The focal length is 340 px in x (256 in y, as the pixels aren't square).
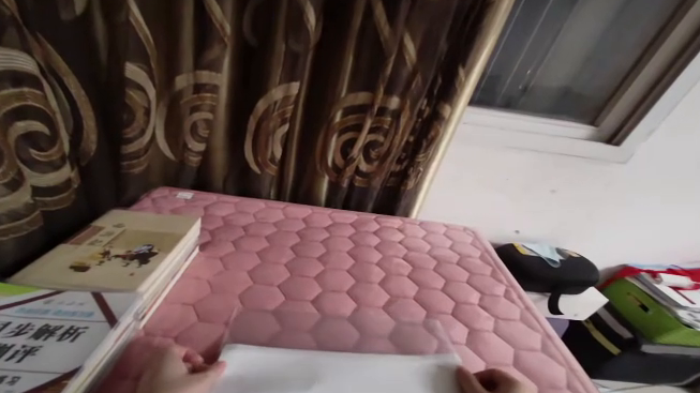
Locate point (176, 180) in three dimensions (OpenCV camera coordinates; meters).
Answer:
(-0.415, -0.049, 0.791)

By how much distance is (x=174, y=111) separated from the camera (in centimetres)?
67.1

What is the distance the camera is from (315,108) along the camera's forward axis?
733mm

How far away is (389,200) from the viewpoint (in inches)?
33.44

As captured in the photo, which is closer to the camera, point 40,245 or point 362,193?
point 40,245

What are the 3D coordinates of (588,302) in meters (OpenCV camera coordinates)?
(0.733, 0.440, 1.048)

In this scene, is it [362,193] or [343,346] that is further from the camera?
[362,193]

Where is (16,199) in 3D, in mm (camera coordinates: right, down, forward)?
(-389, 5, 371)

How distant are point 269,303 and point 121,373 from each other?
8.02 inches

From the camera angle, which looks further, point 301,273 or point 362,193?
point 362,193

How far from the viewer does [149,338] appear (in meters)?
0.392

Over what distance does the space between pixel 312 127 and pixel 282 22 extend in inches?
9.60

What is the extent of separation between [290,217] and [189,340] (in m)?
0.405

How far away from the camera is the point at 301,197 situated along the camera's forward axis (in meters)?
0.872

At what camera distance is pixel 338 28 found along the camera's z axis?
0.642 m

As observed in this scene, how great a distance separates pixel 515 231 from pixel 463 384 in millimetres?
872

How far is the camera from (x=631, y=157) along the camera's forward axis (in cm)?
99.3

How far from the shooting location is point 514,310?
22.21 inches

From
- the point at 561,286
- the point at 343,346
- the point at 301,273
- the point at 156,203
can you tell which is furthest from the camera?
the point at 561,286

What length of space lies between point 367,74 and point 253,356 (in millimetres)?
676

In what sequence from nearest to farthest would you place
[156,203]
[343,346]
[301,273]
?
1. [343,346]
2. [301,273]
3. [156,203]

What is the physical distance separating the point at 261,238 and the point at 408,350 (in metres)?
0.380

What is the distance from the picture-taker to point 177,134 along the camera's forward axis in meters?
0.699
